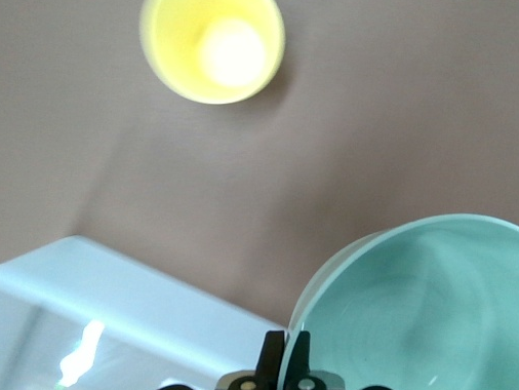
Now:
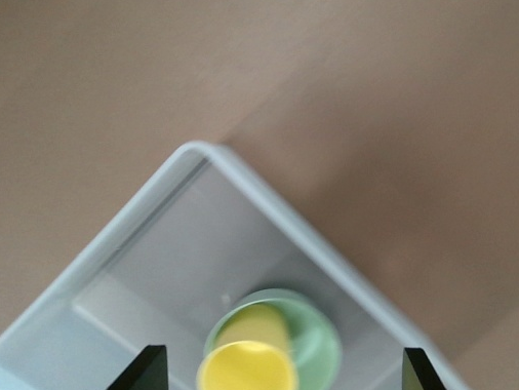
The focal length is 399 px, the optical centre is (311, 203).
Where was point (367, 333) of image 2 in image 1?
hidden
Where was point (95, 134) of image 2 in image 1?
out of view
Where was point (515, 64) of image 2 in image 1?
[359, 58]
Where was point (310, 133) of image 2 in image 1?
[165, 198]
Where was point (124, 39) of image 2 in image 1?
out of view
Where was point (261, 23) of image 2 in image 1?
[70, 103]
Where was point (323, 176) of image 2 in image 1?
[196, 236]
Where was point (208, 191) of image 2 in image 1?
hidden
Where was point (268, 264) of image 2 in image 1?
hidden
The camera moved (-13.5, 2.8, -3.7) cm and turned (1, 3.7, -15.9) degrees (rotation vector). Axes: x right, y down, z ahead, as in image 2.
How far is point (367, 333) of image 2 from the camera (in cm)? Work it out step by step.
Same point in image 1: hidden, so can't triangulate
Estimated depth: about 40.8 cm
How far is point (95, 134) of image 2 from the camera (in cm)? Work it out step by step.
Same point in image 1: out of view, so can't triangulate
Estimated depth: about 34.7 cm
